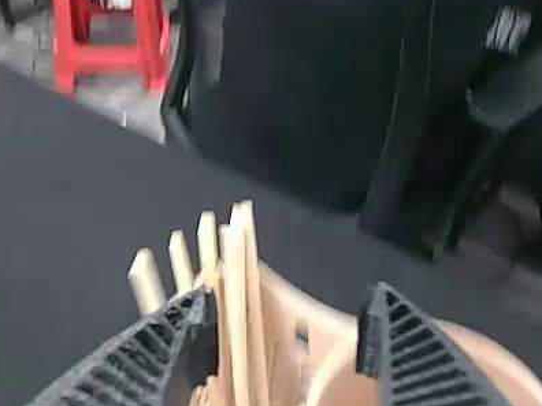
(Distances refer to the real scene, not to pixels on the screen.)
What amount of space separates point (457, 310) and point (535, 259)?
35.27 inches

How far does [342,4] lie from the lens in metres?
0.65

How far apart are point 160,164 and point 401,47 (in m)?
0.30

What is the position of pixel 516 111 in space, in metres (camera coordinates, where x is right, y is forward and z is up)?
(0.292, 0.744, 0.109)

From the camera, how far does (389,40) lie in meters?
0.65

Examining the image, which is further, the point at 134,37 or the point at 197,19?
the point at 134,37

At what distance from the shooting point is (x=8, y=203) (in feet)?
1.53

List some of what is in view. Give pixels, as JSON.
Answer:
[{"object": "tan paper cup", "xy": [522, 401]}]

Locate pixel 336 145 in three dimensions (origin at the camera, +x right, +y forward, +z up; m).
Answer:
(0.083, 0.789, 0.073)

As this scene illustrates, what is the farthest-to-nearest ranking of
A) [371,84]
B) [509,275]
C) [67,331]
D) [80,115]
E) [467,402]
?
[509,275], [371,84], [80,115], [67,331], [467,402]

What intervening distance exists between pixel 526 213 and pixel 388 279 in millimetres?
974

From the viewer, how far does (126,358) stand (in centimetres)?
10.4

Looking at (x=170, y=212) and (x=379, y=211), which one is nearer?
(x=170, y=212)

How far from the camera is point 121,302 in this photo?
412 mm

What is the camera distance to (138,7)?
1.24 m

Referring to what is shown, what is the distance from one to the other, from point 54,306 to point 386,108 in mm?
446

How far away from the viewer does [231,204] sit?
0.47 m

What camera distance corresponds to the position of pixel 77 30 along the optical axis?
1.29 meters
